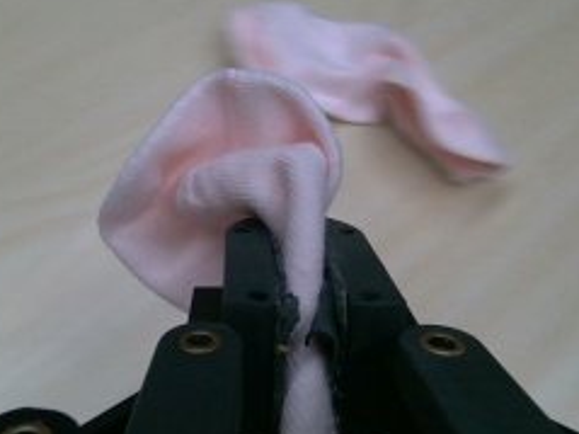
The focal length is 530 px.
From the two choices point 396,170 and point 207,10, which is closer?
point 396,170

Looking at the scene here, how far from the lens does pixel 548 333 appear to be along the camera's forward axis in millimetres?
216

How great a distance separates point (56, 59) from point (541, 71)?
0.864 ft

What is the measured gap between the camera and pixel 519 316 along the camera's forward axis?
0.219 metres

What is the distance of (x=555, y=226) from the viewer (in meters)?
0.247

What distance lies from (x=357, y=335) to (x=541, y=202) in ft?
0.680

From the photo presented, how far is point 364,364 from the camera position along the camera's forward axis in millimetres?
78

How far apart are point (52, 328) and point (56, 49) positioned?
0.516 ft

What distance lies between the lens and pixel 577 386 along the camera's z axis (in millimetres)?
206

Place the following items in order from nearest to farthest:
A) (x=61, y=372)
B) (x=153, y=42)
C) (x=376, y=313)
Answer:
(x=376, y=313) < (x=61, y=372) < (x=153, y=42)

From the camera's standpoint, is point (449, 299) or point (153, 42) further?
point (153, 42)

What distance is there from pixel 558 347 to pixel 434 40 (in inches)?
7.18

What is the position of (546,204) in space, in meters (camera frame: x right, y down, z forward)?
(0.118, -0.005, 0.253)

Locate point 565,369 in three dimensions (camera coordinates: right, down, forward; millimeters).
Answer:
(106, 59, 209)

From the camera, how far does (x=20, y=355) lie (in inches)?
7.21

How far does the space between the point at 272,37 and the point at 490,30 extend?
0.138 metres

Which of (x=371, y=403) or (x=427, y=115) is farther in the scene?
(x=427, y=115)

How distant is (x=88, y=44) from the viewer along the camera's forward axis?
0.276 meters

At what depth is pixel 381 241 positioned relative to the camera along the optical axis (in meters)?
0.231

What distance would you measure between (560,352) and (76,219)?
20.3 centimetres

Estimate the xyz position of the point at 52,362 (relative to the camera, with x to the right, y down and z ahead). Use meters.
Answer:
(-0.087, 0.053, 0.184)

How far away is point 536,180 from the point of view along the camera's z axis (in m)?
0.262

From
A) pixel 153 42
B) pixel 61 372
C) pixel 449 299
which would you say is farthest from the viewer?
pixel 153 42
